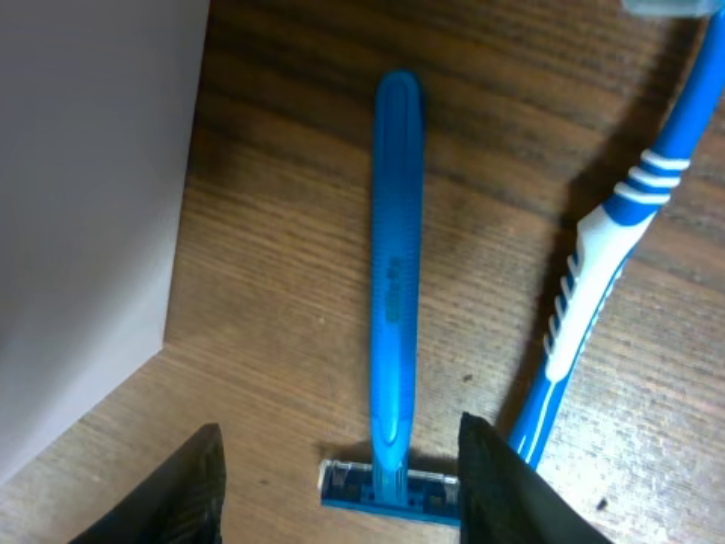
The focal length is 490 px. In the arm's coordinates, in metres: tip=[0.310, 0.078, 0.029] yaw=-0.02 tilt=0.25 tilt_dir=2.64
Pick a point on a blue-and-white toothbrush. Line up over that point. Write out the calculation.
Blue-and-white toothbrush: at (613, 227)
Going straight down, the gripper lands at: (356, 354)
Gap right in the picture ≈ 0.055 m
Gap up in the picture ≈ 0.040 m
Picture right, in the arm's axes = (cos(yaw), sin(yaw)) = (cos(-0.02), sin(-0.02)) = (1.000, -0.020)
Picture up, in the arm's axes = (-sin(yaw), cos(yaw)) = (0.020, 1.000)
Move = gap right × picture right + gap up × picture up = 0.055 × (1.000, -0.020) + 0.040 × (0.020, 1.000) = (0.056, 0.039) m
Goal = tip + move = (0.310, 0.078) + (0.056, 0.039) = (0.366, 0.117) m
Length of the move = √(0.056² + 0.039²) = 0.068 m
Already lined up (within 0.02 m)? 0.068 ≥ 0.02, so no
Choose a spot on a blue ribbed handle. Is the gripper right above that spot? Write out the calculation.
Blue ribbed handle: at (397, 126)
Going straight down, the gripper lands at: (356, 354)
Gap right in the picture ≈ 0.009 m
Gap up in the picture ≈ 0.060 m
Picture right, in the arm's axes = (cos(yaw), sin(yaw)) = (cos(-0.02), sin(-0.02)) = (1.000, -0.020)
Picture up, in the arm's axes = (-sin(yaw), cos(yaw)) = (0.020, 1.000)
Move = gap right × picture right + gap up × picture up = 0.009 × (1.000, -0.020) + 0.060 × (0.020, 1.000) = (0.010, 0.060) m
Goal = tip + move = (0.310, 0.078) + (0.010, 0.060) = (0.320, 0.138) m
Length of the move = √(0.010² + 0.060²) = 0.061 m
Lined up (within 0.02 m)? 0.061 ≥ 0.02, so no
